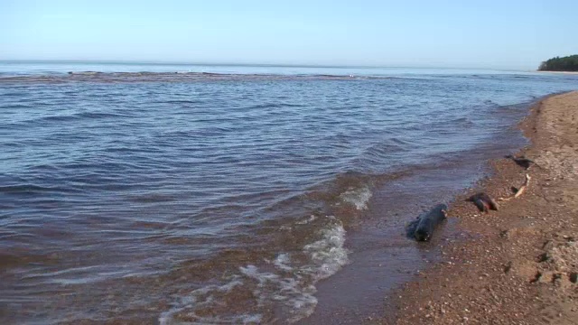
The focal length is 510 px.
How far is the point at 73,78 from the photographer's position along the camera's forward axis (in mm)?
39531

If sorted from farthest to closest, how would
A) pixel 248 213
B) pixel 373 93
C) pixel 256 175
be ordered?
pixel 373 93, pixel 256 175, pixel 248 213

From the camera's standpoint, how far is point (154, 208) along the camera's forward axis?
25.0ft

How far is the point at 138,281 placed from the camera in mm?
5219

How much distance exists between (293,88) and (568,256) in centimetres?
3456

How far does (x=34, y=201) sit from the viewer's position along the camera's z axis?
25.7 ft

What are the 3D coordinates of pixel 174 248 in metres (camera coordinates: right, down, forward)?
(-1.37, 1.04, 6.11)

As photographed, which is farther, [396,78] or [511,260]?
[396,78]

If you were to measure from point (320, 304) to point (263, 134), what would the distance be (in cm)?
1075

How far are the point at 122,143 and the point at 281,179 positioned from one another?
5.20m

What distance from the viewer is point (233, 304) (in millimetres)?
4762

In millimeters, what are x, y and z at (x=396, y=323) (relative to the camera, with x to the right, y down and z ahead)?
(932, 1404, 4430)

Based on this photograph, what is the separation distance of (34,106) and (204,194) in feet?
45.6

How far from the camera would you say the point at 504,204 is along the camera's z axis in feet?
26.5

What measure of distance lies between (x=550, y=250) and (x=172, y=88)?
30.7 m

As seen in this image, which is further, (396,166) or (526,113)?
(526,113)

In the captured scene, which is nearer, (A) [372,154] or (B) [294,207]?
(B) [294,207]

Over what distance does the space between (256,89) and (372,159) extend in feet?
80.7

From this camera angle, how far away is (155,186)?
8.91 meters

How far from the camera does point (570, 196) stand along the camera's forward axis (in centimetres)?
819

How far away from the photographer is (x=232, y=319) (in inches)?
177

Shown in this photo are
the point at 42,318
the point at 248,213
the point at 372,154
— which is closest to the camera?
the point at 42,318

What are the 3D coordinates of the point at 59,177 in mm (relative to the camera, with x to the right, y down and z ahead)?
(-4166, 270, 9219)
